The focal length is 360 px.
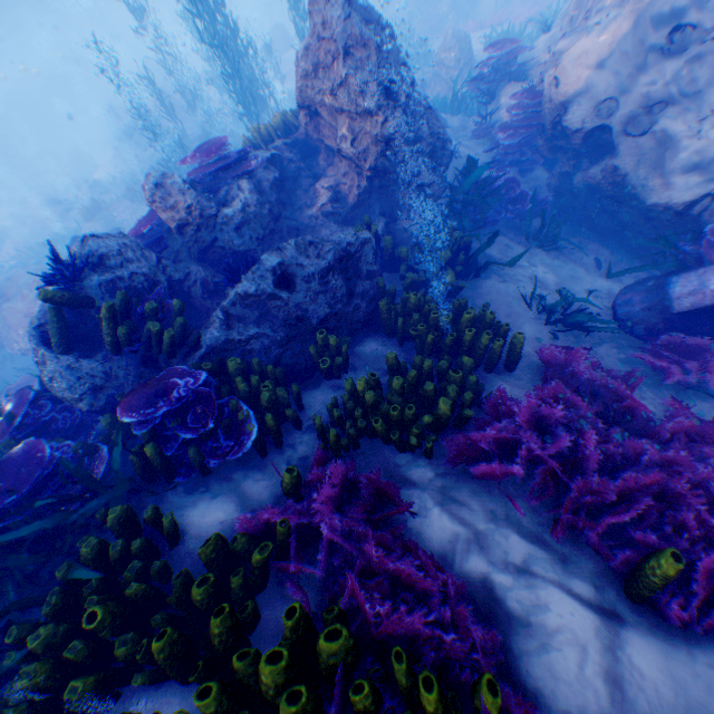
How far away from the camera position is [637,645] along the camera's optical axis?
2424 millimetres

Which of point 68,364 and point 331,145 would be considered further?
point 331,145

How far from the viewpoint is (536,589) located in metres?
2.84

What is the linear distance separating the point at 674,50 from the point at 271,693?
1004 cm

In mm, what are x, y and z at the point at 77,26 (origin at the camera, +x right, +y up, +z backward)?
(-39948, 47284, -51031)

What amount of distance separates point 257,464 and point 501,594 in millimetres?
2696

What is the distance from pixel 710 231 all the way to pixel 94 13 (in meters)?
74.7

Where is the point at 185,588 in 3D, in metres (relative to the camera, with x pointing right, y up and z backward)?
(-1.29, -1.75, -2.69)

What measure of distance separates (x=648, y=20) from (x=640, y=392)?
6.37 meters

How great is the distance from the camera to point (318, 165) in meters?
8.08

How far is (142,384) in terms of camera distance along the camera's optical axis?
4.10 meters

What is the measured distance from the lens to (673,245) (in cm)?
564

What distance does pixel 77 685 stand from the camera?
7.37 ft

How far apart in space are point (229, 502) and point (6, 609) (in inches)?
67.0

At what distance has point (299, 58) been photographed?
20.7 ft

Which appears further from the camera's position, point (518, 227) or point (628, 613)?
point (518, 227)

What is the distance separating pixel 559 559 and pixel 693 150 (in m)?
6.84

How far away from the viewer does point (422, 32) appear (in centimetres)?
2277

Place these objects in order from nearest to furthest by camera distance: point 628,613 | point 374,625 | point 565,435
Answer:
1. point 374,625
2. point 628,613
3. point 565,435

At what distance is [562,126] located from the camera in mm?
6988

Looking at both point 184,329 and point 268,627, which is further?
point 184,329

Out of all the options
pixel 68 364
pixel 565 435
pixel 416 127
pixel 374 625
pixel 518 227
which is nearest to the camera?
pixel 374 625

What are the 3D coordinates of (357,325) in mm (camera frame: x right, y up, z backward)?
(9, 491, -5516)
